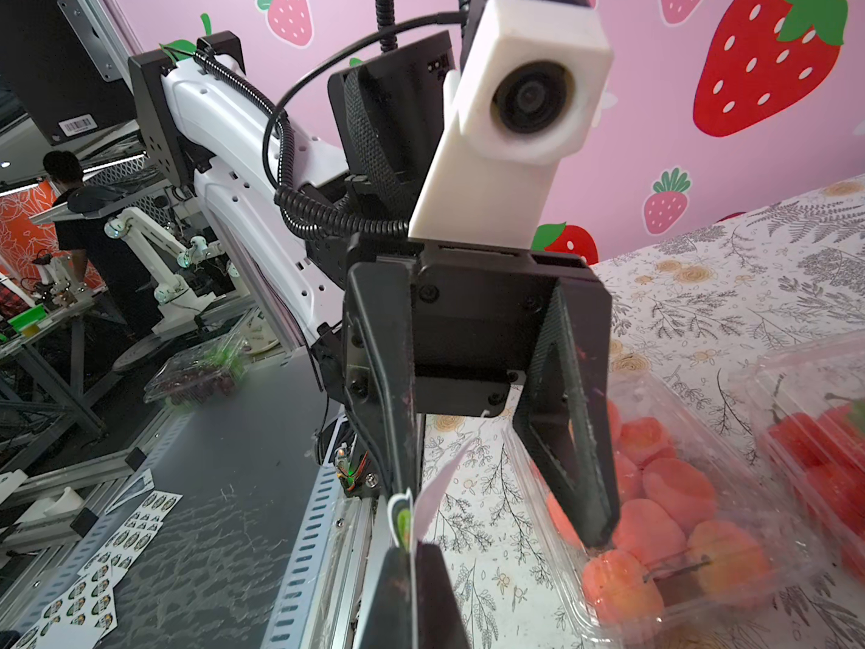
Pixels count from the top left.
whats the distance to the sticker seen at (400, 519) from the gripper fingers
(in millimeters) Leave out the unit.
26
